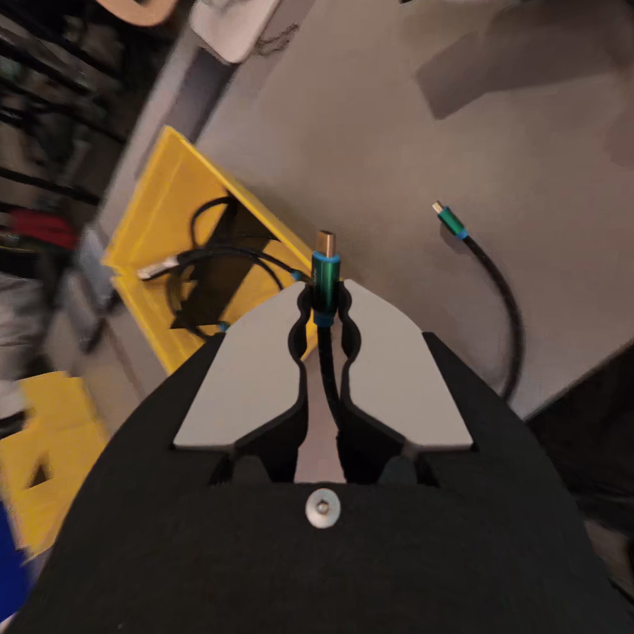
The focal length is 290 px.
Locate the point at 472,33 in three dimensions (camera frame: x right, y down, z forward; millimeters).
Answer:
(157, -286, 274)

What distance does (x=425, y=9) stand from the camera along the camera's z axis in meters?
0.297

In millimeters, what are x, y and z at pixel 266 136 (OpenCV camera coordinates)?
(-71, -259, 409)

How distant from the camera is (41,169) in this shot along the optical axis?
2515 mm

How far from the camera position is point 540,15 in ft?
0.807

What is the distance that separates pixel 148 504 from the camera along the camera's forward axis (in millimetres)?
55

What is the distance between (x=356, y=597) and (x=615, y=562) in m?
0.643

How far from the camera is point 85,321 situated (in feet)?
2.188

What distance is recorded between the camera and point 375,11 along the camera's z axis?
0.325 metres

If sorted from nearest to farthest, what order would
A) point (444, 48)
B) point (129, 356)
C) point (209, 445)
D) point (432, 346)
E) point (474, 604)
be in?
point (474, 604) → point (209, 445) → point (432, 346) → point (444, 48) → point (129, 356)

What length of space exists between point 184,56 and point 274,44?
0.210 m

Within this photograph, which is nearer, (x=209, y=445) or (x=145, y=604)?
(x=145, y=604)

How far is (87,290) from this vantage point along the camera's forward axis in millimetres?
668

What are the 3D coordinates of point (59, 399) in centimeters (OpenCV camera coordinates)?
(-53.9, 17.2, 64.1)

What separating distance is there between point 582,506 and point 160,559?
16.97 inches

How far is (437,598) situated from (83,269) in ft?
2.734

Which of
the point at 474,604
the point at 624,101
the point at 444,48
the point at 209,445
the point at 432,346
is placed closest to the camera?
the point at 474,604

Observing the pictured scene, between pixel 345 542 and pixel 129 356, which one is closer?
pixel 345 542

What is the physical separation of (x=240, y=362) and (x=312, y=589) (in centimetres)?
5.4

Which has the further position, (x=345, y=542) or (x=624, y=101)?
(x=624, y=101)

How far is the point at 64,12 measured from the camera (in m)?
1.174

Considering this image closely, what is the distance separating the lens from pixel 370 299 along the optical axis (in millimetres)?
110

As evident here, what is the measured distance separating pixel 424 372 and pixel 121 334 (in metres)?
0.671
